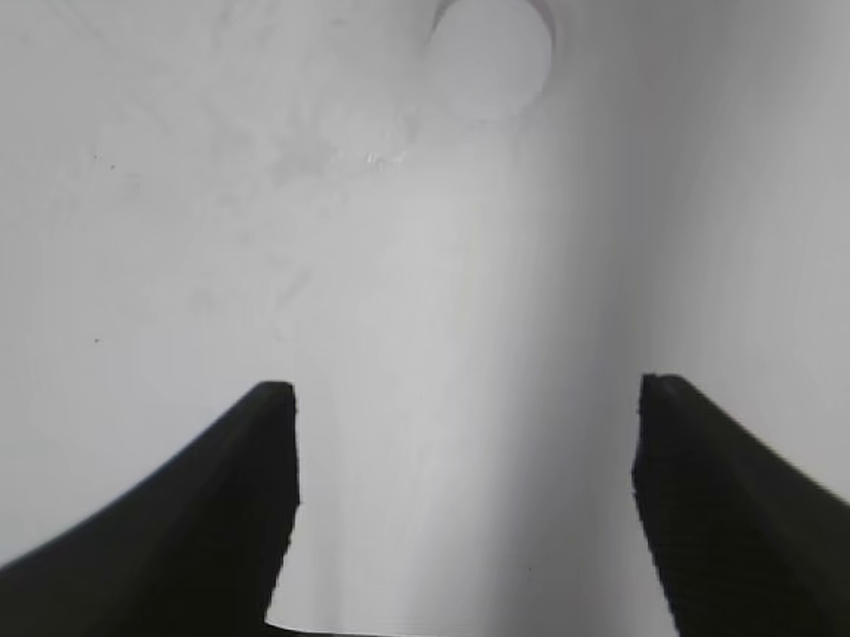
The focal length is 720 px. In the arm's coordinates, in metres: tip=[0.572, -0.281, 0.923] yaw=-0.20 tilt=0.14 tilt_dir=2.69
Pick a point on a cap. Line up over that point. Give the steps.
Cap: at (493, 55)
Spot straight below the gripper: (513, 202)
Gap right in the image ≈ -0.008 m
Gap up in the image ≈ 0.048 m
Image right, in the arm's axes = (cos(yaw), sin(yaw)) = (cos(-0.20), sin(-0.20)) = (0.980, -0.199)
Image up, in the arm's axes = (-sin(yaw), cos(yaw)) = (0.199, 0.980)
Move = gap right × image right + gap up × image up = -0.008 × (0.980, -0.199) + 0.048 × (0.199, 0.980) = (0.002, 0.049) m
Goal = tip + move = (0.572, -0.281) + (0.002, 0.049) = (0.574, -0.232) m
Distance to move = √(0.002² + 0.049²) = 0.049 m
Lined up before the move (within 0.02 m)? 0.049 ≥ 0.02, so no
